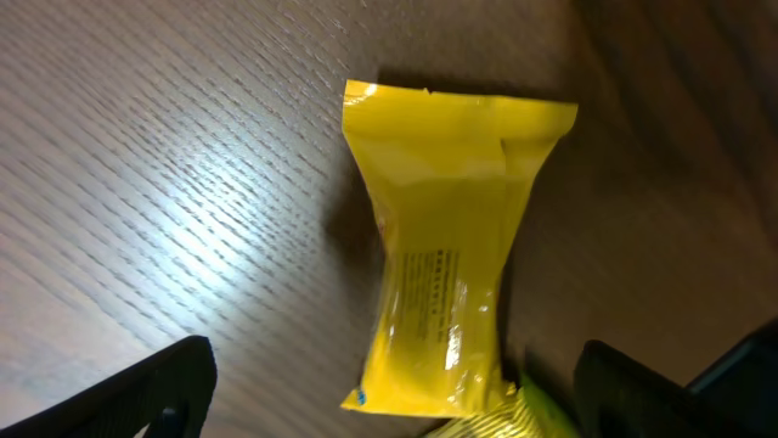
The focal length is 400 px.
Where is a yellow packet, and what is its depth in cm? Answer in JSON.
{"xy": [450, 150], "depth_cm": 11.1}
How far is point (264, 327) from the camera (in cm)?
15.1
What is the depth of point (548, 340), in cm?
15.6
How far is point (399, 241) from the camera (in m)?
0.117
